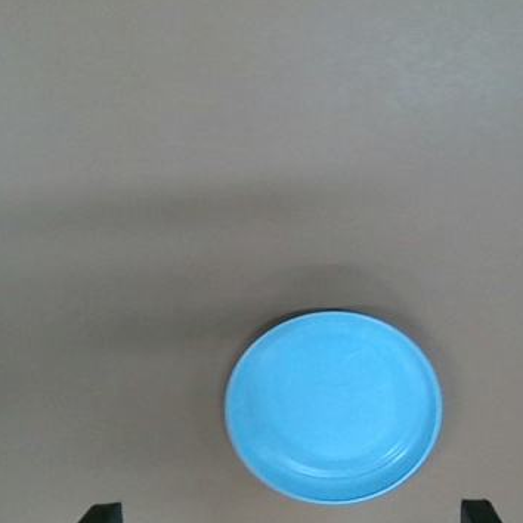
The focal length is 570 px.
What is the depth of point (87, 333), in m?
0.530
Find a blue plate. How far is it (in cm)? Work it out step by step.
Location: (334, 398)
Edges: (226, 407), (441, 407)
Size in pixels = 441 − 226 = 215 px
Actual size ≈ 19.7 cm
Distance from the camera = focal length × actual size / size in pixels = 570 × 19.7 / 215 = 52.2 cm
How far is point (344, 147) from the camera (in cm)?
48.0
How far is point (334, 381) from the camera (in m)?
0.541
